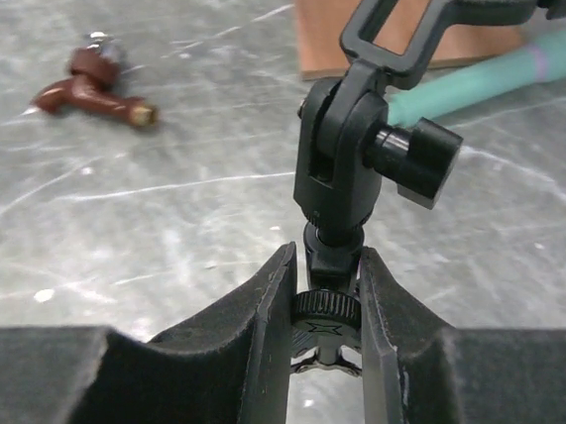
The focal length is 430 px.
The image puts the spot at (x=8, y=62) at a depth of 448 millimetres.
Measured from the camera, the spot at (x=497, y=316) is 315 millimetres away.
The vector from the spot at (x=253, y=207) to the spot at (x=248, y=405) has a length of 296 millimetres.
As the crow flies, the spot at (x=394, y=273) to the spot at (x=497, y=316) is 86 millimetres.
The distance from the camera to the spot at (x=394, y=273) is 335 millimetres.
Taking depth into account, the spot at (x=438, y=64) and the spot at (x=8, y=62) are 414 millimetres apart.
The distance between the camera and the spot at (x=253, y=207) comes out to 368 millimetres.
